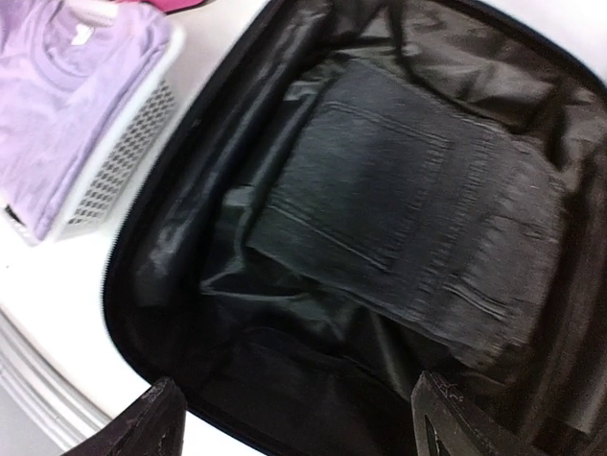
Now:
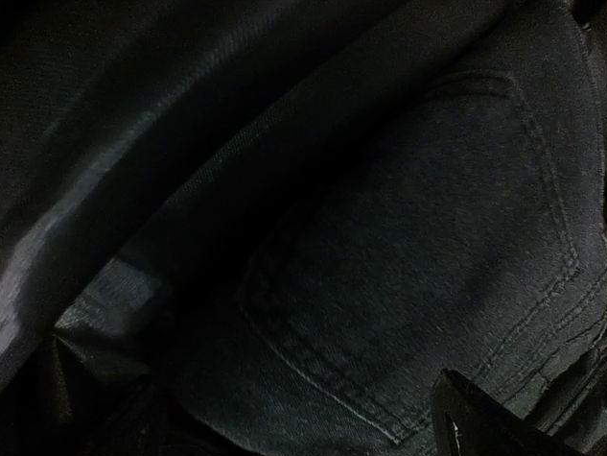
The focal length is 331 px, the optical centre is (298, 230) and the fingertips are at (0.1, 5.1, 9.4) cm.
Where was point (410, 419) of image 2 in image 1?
[381, 248]
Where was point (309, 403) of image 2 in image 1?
[306, 235]
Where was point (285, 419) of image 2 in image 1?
[300, 246]
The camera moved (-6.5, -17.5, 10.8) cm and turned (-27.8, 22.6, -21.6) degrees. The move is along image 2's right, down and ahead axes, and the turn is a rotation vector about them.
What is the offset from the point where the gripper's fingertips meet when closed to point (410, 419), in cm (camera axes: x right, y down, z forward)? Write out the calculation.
Match in image 1: (381, 248)
Lens distortion: too large to triangulate
Depth ≈ 11.8 cm
Right of the camera ≈ 4.7 cm
Down from the camera ≈ 7.9 cm
From the fingertips = (right, down, depth) − fingertips = (4.7, 7.9, 11.8) − (0.1, 5.1, 9.4) = (4.6, 2.8, 2.4) cm
Between the fingers? no
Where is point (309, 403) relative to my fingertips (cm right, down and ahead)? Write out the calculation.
Match in image 1: (306, 235)
Lens distortion: large, but it mostly cancels out here
Without the rotation = (306, 235) rotated by (27.8, -22.6, 21.6) degrees = (195, 32)
Parallax in y = 32 − 403 = -371 px
Pixels from centre = 32 − 230 = -198 px
Depth = (focal length × move down − pixels from centre × move ahead) ÷ parallax = (331 × (-17.5) − (-198) × 10.8) ÷ (-371) = (-5792.5 − (-2138.4)) ÷ (-371) = -3654.1 ÷ (-371) = 9.8 cm
Right of the camera ≈ 0.4 cm
Down from the camera ≈ 5.7 cm
From the fingertips = (right, down, depth) − fingertips = (0.4, 5.7, 9.8) − (0.1, 5.1, 9.4) = (0.3, 0.6, 0.4) cm
Between the fingers? yes
